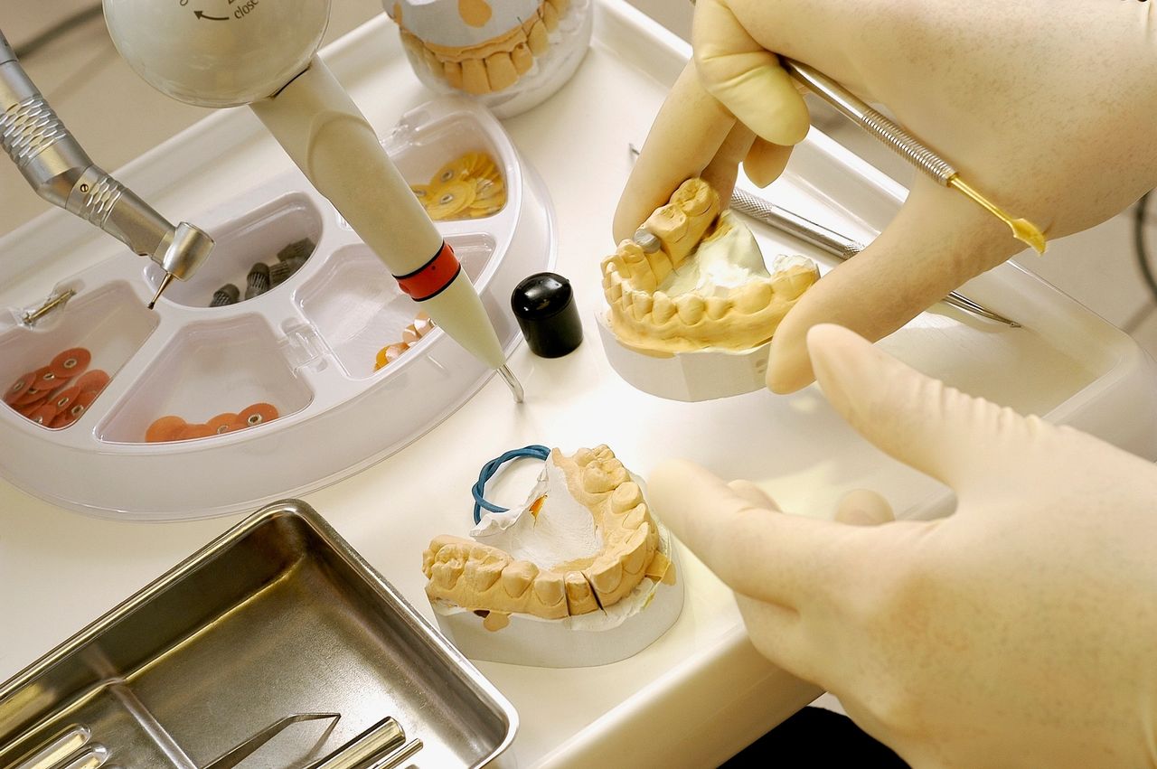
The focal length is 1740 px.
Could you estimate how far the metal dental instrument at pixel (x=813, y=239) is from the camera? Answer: 521 mm
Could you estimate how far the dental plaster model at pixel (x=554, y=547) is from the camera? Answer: 469 mm
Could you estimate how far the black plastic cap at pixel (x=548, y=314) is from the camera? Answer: 515 mm
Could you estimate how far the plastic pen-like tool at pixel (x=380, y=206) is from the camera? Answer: 465 mm
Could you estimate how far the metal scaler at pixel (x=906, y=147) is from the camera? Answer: 417 mm
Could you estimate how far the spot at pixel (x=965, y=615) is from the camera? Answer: 372 mm
